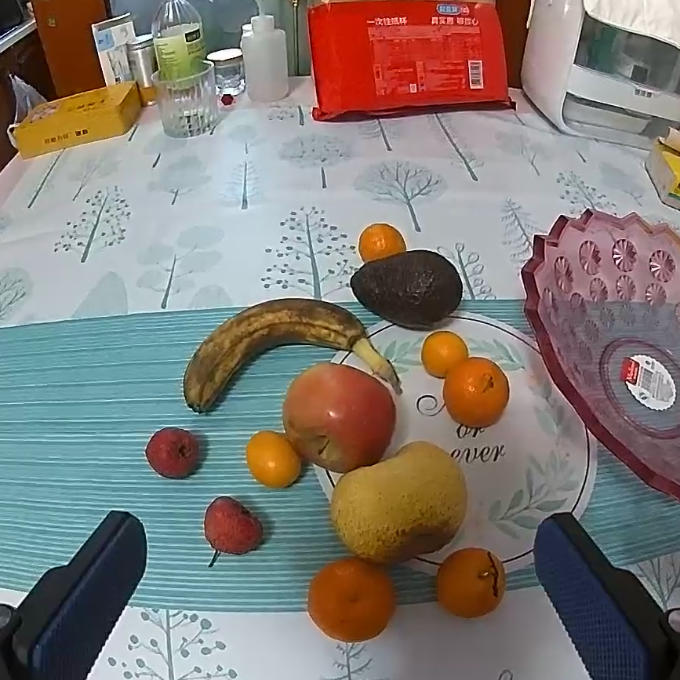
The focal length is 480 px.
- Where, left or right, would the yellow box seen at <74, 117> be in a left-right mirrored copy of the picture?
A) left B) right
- B)
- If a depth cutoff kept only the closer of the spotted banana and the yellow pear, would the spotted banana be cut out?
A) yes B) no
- A)
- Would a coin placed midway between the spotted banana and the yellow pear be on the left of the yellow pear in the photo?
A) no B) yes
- B)
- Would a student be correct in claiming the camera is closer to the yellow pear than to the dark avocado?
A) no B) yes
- B)
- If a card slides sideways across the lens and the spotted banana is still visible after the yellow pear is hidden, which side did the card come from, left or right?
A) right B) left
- A)
